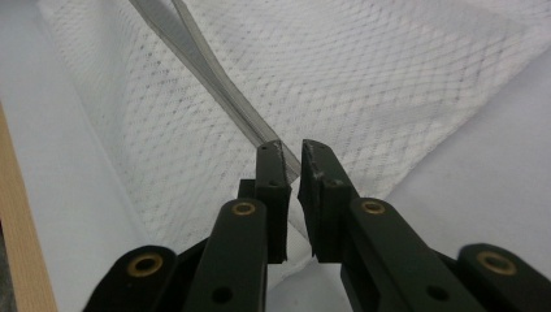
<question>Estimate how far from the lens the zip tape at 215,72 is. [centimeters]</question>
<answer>about 16.6 centimeters</answer>
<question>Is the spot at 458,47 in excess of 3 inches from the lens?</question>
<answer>yes</answer>
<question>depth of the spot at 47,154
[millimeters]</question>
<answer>about 177 millimeters</answer>
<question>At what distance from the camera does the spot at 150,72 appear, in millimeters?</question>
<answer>about 172 millimeters</answer>
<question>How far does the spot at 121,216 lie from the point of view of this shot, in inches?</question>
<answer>about 5.9 inches</answer>
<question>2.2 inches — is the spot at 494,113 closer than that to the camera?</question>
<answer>no</answer>
